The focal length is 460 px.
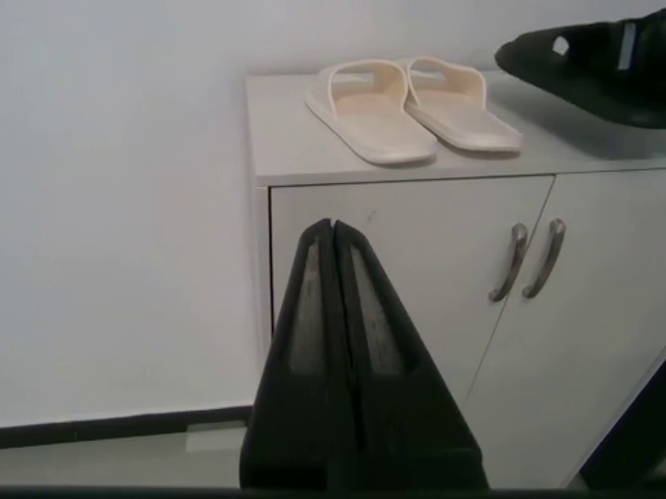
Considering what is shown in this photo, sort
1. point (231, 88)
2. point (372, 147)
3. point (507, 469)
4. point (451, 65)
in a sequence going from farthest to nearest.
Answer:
1. point (507, 469)
2. point (231, 88)
3. point (451, 65)
4. point (372, 147)

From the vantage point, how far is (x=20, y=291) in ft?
2.052

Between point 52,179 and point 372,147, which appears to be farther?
point 52,179

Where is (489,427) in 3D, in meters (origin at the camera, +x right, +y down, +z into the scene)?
(0.202, 0.232, 0.601)

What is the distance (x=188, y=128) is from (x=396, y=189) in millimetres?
325

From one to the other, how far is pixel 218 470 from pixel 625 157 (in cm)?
80.4

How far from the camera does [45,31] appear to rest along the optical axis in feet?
1.521

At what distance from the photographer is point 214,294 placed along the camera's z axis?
27.47 inches

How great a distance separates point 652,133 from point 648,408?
0.487 m

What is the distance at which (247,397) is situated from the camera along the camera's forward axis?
2.815 ft

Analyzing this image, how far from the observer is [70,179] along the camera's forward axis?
0.554 metres

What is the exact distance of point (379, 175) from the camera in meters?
0.336

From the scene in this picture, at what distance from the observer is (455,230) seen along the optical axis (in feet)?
1.266

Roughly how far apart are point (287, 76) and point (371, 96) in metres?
0.157

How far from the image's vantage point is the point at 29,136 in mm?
515

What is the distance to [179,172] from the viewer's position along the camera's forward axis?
57.9 centimetres

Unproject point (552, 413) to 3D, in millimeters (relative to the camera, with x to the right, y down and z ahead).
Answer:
(282, 212, 601)

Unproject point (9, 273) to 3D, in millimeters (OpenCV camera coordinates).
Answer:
(-465, 35, 606)

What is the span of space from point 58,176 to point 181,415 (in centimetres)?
50.7

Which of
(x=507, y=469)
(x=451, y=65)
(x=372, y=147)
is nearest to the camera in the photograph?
(x=372, y=147)

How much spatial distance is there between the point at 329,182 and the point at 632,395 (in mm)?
520

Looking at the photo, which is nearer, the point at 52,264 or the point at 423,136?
the point at 423,136

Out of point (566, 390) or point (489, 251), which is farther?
point (566, 390)
